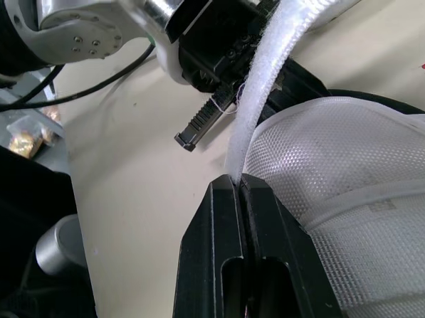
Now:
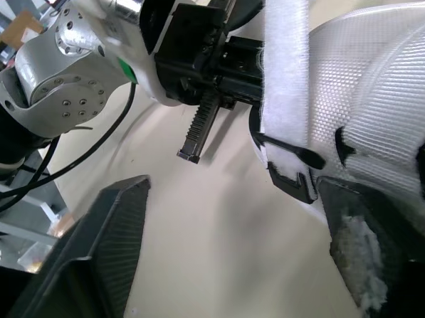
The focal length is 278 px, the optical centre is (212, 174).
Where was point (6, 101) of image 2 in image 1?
[15, 16]
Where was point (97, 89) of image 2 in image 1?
[114, 34]
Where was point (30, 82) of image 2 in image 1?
[44, 6]
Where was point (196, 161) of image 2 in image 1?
[191, 150]
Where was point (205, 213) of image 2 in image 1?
[180, 196]
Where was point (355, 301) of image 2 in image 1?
on the gripper
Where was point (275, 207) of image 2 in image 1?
hidden
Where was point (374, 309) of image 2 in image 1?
on the gripper
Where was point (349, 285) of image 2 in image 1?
on the gripper
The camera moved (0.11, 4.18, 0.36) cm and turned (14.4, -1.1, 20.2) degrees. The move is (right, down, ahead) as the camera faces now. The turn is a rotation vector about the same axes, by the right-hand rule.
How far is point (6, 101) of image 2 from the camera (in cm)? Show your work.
Same point in image 1: (15, 16)
Lens distortion: small
With the camera's turn undone = (15, 16) rotated by (-14.4, 1.1, -20.2) degrees = (9, 166)
Disparity in y = 166 − 101 = 65 px
Pixels from centre = 166 − 174 = -8 px
Depth = (focal length × move down − pixels from centre × move ahead) ÷ disparity = (278 × 4.18 − (-8) × 0.36) ÷ 65 = (1162.04 − (-2.88)) ÷ 65 = 1164.92 ÷ 65 = 17.9 cm
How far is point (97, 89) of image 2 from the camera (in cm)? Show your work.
Same point in image 1: (114, 34)
Lens distortion: small
With the camera's turn undone = (114, 34) rotated by (-14.4, 1.1, -20.2) degrees = (99, 149)
Disparity in y = 149 − 89 = 60 px
Pixels from centre = 149 − 174 = -25 px
Depth = (focal length × move down − pixels from centre × move ahead) ÷ disparity = (278 × 4.18 − (-25) × 0.36) ÷ 60 = (1162.04 − (-9)) ÷ 60 = 1171.04 ÷ 60 = 19.5 cm
